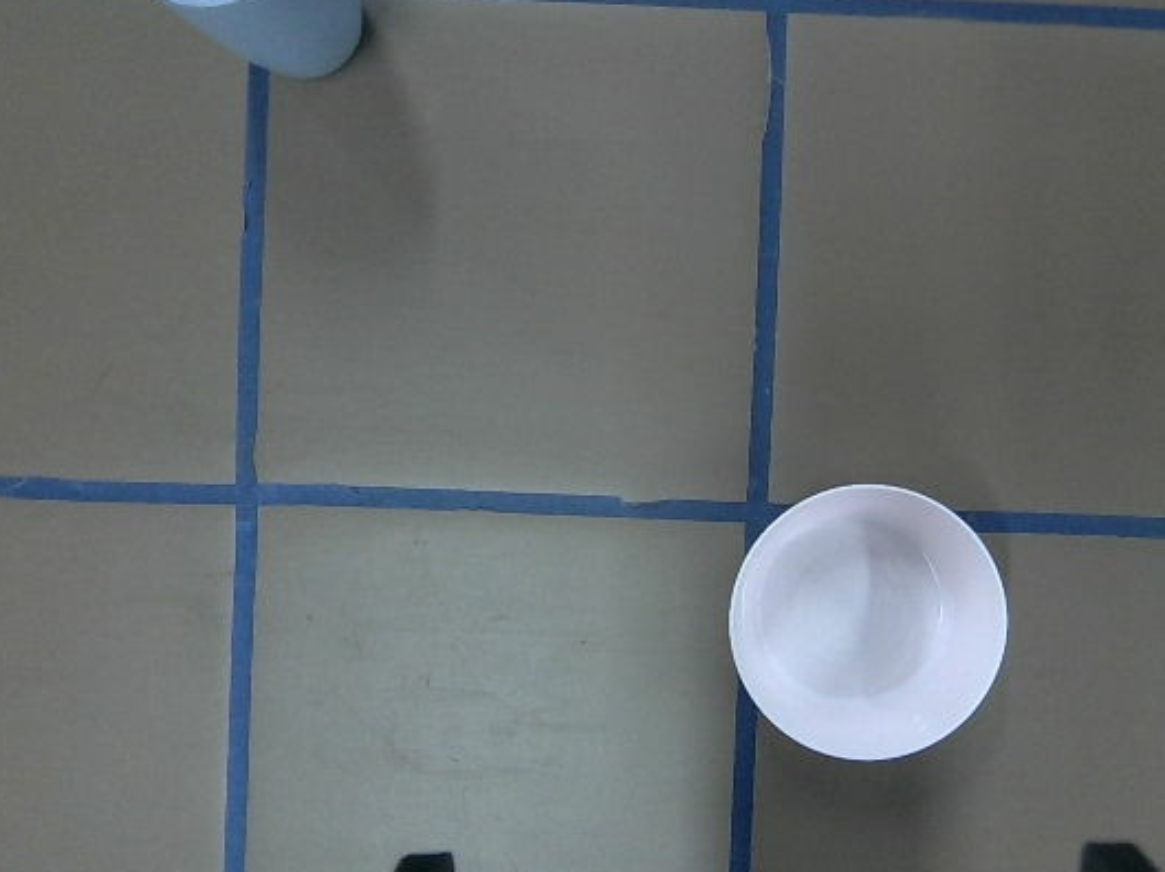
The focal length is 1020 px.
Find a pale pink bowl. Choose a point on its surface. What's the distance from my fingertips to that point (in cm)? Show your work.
Where the fingertips would meet: at (761, 870), depth ≈ 16.0 cm
Pale pink bowl: at (868, 624), depth ≈ 47.4 cm
Forward = object depth - fingertip depth = 47.4 - 16.0 = 31.4 cm
Right of the fingertips ≈ 7.4 cm
Down from the fingertips ≈ -0.2 cm
Total distance = √(forward² + right² + down²) = √(31.4² + 7.4² + (-0.2)²) = 32.3 cm
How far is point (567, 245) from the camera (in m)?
0.472
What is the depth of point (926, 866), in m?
0.482
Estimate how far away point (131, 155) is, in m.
0.469
